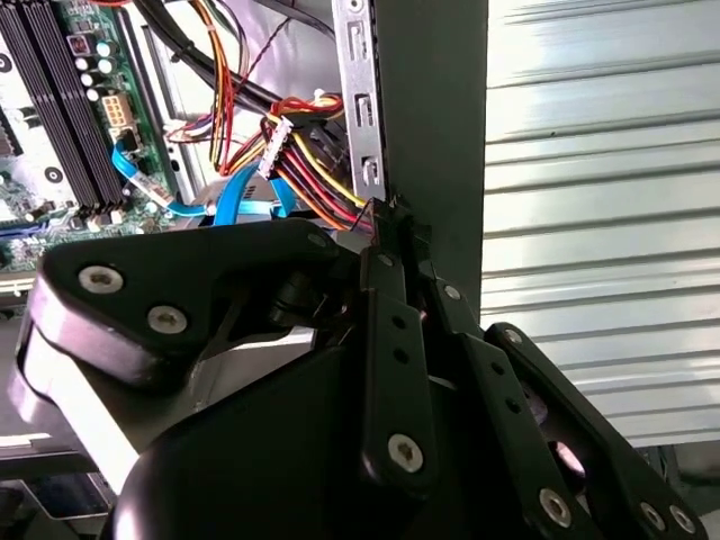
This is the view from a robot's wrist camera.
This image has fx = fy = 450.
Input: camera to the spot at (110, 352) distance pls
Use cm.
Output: ~6.8 cm.
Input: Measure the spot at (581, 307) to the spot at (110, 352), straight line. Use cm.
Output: ~42.9 cm.
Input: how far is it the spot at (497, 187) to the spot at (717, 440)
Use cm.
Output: ~43.4 cm.
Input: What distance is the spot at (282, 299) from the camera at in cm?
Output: ~11.0 cm.
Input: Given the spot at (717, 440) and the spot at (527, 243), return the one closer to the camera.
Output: The spot at (527, 243).
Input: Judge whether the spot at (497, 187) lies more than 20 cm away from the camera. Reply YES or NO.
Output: YES.
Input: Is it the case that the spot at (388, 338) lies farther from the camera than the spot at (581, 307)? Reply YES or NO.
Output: NO.
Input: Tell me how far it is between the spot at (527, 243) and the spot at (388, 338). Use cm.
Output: ~32.7 cm.
